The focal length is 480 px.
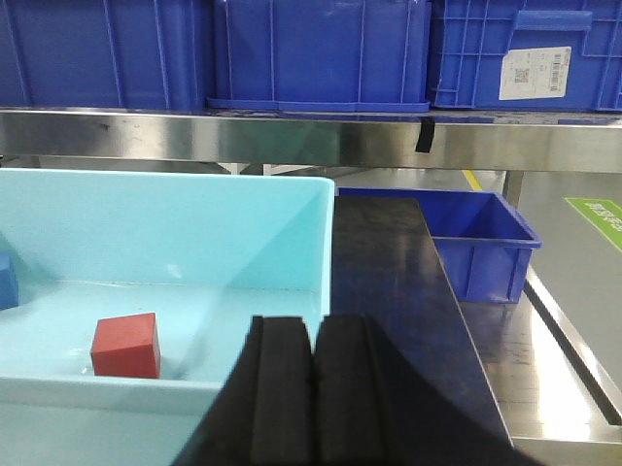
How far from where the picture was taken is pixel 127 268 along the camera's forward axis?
0.403 metres

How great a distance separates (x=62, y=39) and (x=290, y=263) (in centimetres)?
48.4

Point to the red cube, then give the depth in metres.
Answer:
(126, 347), 0.277 metres

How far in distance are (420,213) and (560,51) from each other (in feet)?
1.193

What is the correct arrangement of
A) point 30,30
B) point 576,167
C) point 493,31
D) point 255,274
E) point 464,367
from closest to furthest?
1. point 464,367
2. point 255,274
3. point 576,167
4. point 30,30
5. point 493,31

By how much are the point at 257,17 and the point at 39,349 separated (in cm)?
55.7

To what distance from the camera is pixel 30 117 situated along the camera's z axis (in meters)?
0.609

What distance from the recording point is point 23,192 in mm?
389

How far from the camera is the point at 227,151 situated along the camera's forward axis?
60.2 centimetres

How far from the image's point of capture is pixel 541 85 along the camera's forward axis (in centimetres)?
73.3

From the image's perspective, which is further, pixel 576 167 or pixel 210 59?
pixel 210 59

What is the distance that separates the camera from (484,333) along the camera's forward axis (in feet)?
3.362

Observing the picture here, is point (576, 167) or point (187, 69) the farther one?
point (187, 69)

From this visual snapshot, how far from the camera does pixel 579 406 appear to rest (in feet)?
2.741

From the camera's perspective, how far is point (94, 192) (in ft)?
1.256

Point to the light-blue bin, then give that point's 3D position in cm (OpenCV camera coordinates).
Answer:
[146,394], at (-6.1, 6.5, 17.7)

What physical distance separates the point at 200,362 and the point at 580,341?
923mm

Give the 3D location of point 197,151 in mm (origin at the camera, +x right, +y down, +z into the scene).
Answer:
(-144, -82, 605)

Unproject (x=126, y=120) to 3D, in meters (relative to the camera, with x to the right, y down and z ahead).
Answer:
(-0.230, -0.119, 0.600)
